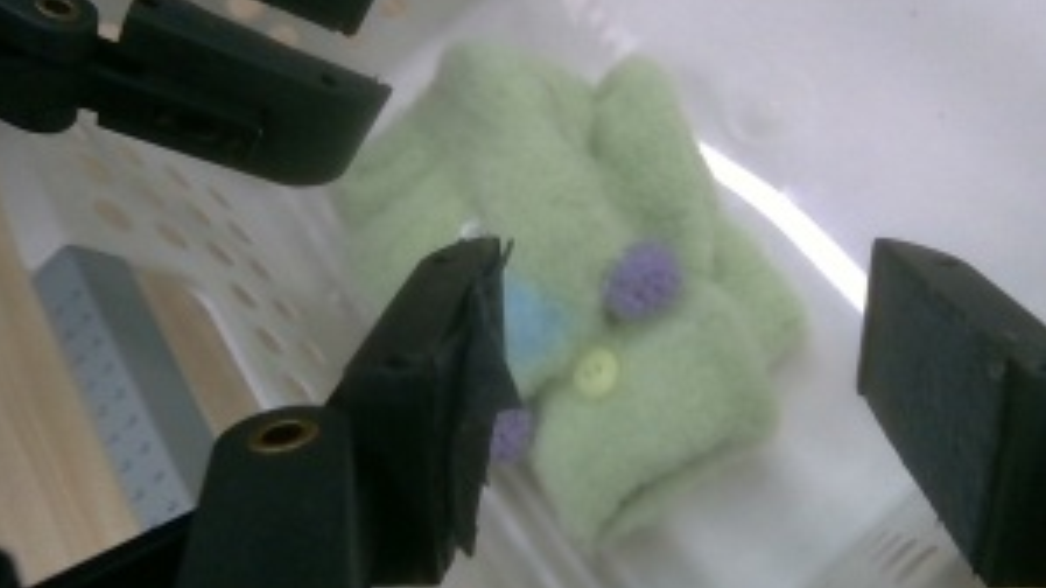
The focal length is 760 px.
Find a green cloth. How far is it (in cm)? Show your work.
Location: (536, 159)
Endpoints: (434, 86), (739, 451)
Size in pixels = sqrt((739 - 434)^2 + (451 - 86)^2) = 476 px
True size: about 10.5 cm
Distance from the camera = focal length * true size / size in pixels = 760 * 10.5 / 476 = 16.8 cm
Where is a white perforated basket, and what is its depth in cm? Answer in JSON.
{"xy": [998, 22], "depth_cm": 20.5}
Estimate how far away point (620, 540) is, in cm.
18.2
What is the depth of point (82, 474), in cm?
22.4
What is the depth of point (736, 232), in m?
0.177
